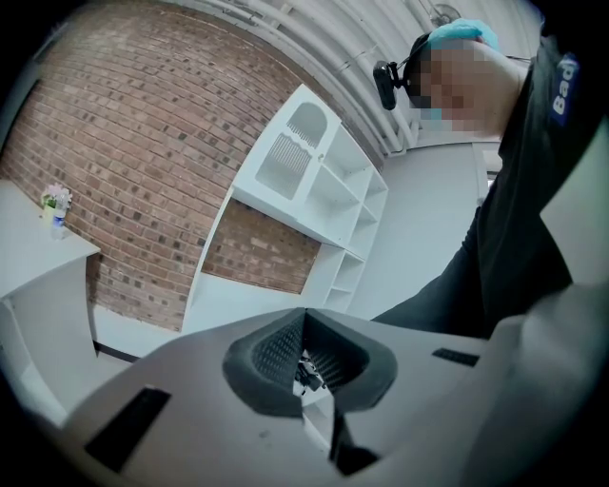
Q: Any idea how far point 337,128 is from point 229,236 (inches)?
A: approximately 33.7 in
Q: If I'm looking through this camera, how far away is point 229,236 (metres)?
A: approximately 0.765 m
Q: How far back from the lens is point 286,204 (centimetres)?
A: approximately 58.6 cm
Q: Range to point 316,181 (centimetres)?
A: approximately 85.6 cm
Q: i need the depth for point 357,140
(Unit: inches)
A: approximately 51.4 in
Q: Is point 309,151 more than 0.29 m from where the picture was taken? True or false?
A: true
